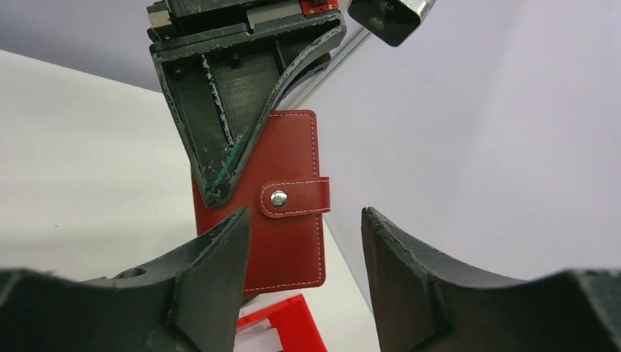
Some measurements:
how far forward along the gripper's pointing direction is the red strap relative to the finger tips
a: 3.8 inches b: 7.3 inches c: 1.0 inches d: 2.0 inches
c
